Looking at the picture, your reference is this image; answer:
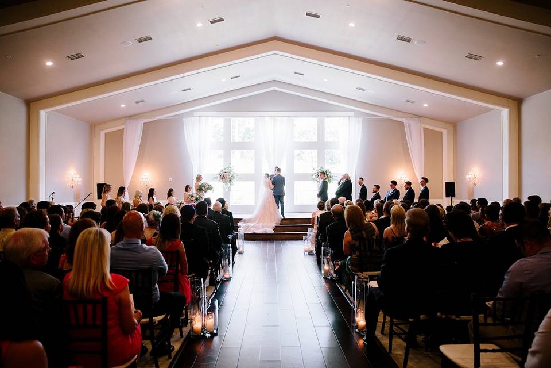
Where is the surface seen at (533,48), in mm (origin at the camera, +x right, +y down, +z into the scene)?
(4724, -2475, 7102)

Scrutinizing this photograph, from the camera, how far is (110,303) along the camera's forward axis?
2094mm

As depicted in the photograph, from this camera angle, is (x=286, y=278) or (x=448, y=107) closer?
(x=286, y=278)

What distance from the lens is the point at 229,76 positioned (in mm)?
12305

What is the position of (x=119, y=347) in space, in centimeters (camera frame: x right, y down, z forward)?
(-89, 93, 220)

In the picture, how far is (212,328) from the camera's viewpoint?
375 cm

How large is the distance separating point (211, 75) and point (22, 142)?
526 cm

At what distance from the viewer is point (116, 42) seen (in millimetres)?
7863

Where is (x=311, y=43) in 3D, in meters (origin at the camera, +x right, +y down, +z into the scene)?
(0.96, -3.68, 10.22)

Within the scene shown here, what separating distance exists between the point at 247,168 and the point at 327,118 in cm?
366

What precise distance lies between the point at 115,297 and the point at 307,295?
3.45m

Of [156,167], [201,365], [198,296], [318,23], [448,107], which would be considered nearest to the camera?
[201,365]

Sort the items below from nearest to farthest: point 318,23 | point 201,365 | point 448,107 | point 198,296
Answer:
point 201,365 < point 198,296 < point 318,23 < point 448,107

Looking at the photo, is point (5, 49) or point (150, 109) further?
point (150, 109)

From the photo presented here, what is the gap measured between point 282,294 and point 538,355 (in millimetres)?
3851

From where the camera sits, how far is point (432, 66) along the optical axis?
9.31 m

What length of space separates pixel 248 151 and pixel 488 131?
27.1 ft

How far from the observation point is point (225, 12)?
8.12 metres

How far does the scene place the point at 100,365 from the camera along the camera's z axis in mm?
2146

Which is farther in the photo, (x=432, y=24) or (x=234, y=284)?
(x=432, y=24)

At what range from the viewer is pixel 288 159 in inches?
597

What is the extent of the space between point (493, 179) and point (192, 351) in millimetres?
10341

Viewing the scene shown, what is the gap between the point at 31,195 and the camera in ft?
31.7
